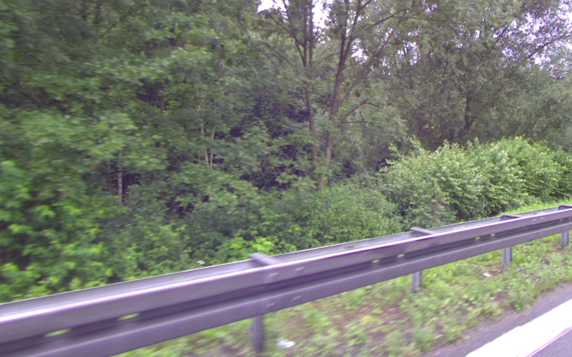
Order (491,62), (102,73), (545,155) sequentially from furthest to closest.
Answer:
(491,62) > (545,155) > (102,73)

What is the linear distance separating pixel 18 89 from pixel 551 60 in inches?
817

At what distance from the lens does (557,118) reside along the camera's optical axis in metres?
20.3

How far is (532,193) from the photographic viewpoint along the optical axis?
1755 cm

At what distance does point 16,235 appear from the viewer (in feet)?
22.0

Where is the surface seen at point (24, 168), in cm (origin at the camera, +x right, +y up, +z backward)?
(-386, 15, -673)

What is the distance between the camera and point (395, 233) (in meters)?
13.0

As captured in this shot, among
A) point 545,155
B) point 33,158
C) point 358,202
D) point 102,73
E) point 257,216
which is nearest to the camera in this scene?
point 33,158

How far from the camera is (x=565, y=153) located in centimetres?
1972

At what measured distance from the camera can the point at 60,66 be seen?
287 inches

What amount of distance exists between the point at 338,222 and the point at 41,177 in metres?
6.46

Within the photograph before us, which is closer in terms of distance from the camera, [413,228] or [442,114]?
[413,228]

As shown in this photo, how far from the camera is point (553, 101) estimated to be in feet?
67.2

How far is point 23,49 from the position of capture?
6.83m

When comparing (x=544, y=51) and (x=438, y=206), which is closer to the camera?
(x=438, y=206)

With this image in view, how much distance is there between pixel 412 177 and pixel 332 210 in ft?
17.4

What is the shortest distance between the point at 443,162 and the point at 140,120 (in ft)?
32.1

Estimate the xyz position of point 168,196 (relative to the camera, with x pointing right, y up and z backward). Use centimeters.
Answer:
(-222, -32, -857)

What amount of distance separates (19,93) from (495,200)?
14.3 meters

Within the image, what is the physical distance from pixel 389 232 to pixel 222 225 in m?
5.15

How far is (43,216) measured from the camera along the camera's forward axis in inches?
259

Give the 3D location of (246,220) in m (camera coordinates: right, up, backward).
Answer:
(-0.86, -0.89, -10.07)

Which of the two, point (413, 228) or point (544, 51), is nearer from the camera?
point (413, 228)
